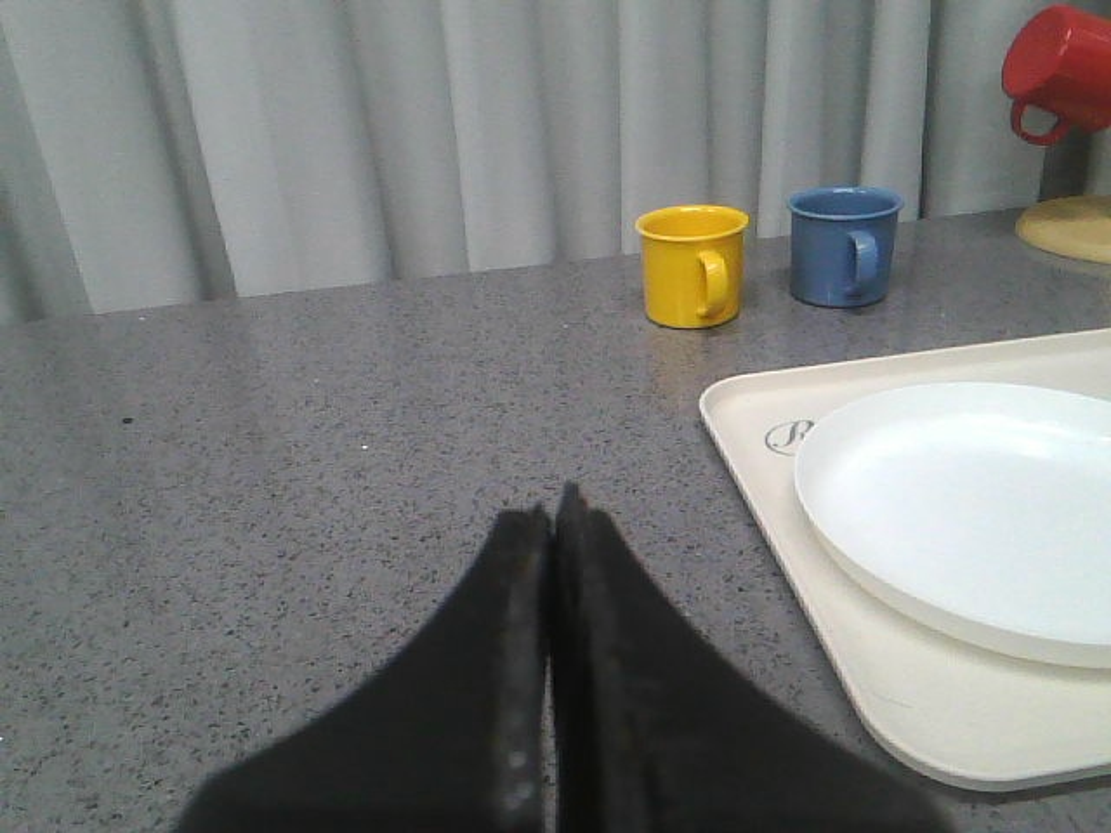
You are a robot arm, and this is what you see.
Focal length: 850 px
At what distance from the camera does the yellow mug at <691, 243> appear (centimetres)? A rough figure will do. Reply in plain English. Measured from the camera, the yellow mug at <691, 243> is 55 centimeters away.
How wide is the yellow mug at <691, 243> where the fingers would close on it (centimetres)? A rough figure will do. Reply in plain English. The true width of the yellow mug at <691, 243> is 7 centimeters.
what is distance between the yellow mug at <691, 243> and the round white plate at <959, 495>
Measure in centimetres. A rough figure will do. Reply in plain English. From the yellow mug at <691, 243> to the round white plate at <959, 495> it is 23 centimeters.
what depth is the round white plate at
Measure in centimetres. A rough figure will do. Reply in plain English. The distance between the lens and the round white plate is 39 centimeters.
